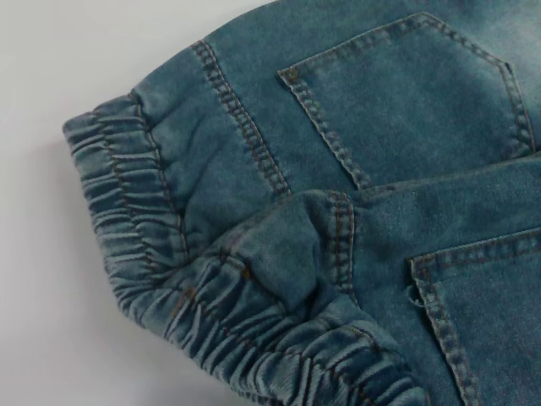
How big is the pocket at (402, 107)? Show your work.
Real size ≈ 14.1 cm
Edge pixels: (320, 135), (512, 70)
Apparent size = sqrt((512 - 320)^2 + (135 - 70)^2) = 203 px
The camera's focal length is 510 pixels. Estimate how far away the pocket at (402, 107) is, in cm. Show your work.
Distance from the camera = focal length * real size / apparent size = 510 * 14.1 / 203 = 35.4 cm
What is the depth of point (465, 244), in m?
0.30
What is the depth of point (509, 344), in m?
0.29
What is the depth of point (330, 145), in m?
0.33
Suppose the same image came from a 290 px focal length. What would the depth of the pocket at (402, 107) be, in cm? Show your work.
Distance from the camera = focal length * real size / apparent size = 290 * 14.1 / 203 = 20.1 cm
